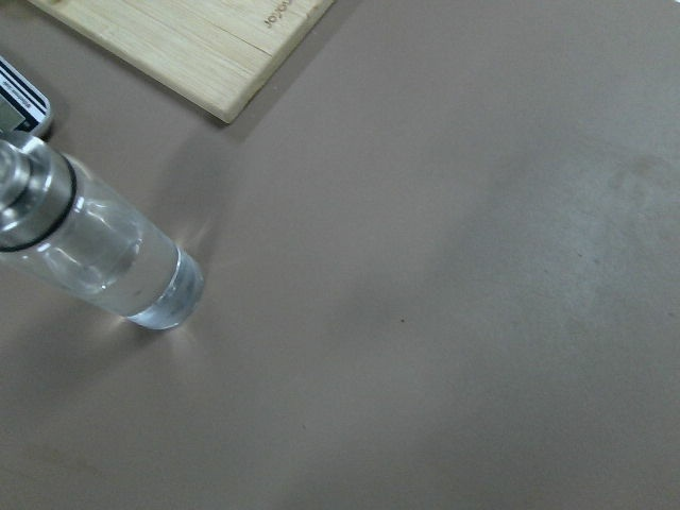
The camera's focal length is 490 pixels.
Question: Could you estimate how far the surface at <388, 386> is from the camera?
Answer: About 326 millimetres.

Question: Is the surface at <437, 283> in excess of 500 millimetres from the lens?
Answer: No.

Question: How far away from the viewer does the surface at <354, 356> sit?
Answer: About 335 millimetres.

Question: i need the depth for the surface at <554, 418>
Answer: About 309 millimetres.

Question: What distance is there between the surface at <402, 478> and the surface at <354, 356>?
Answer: About 81 millimetres.

